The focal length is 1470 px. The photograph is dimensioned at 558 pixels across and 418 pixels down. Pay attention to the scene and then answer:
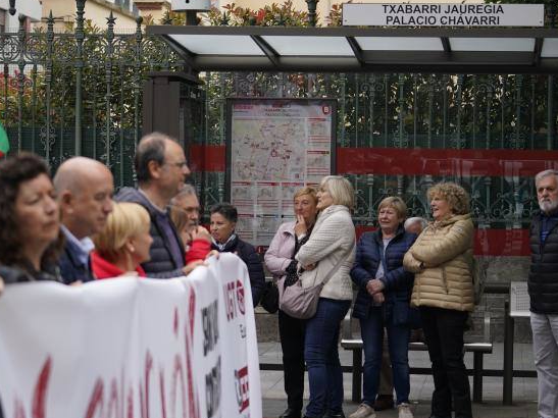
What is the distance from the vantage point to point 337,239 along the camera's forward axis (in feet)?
34.7

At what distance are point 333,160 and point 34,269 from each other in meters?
8.43

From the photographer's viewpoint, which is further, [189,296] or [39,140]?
[39,140]

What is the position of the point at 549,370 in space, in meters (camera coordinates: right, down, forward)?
(1.93, 1.15, 10.49)

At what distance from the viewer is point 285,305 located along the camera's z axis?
10.6 m

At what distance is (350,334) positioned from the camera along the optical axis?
12.1 m

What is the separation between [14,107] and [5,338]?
1077 centimetres

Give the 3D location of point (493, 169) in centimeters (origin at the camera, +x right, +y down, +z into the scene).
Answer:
(190, -35, 1306)

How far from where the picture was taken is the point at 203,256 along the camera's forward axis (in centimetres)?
773

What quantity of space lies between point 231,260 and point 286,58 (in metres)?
5.64

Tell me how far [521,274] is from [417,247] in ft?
9.07

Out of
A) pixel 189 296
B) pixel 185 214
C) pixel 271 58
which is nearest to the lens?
pixel 189 296

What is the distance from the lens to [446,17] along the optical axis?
11.5 meters

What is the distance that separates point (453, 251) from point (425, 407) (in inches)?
76.9

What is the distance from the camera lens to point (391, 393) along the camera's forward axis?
467 inches

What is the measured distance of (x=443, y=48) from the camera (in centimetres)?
1217

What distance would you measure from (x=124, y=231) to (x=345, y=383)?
303 inches

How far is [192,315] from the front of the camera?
5.72m

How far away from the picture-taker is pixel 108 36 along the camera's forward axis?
1381cm

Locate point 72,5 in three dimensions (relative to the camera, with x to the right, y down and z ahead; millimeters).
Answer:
(-9930, -9806, 71085)

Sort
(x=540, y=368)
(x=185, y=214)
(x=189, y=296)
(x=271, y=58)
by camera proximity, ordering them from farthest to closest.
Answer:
(x=271, y=58)
(x=540, y=368)
(x=185, y=214)
(x=189, y=296)

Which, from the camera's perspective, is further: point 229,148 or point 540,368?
point 229,148

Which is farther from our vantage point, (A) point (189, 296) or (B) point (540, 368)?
(B) point (540, 368)
